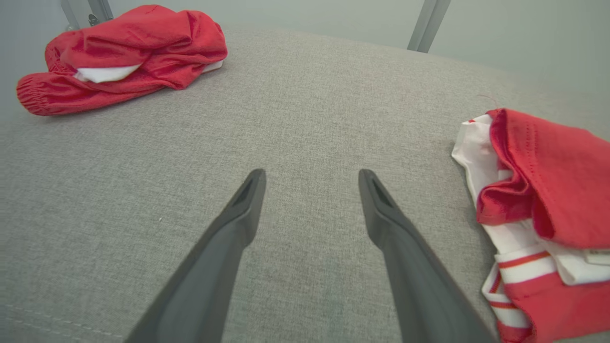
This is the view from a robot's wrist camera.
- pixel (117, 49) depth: 19.1 cm
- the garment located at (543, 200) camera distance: 13.3 cm
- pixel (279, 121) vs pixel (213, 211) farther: Pixel (279, 121)
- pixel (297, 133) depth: 20.5 cm
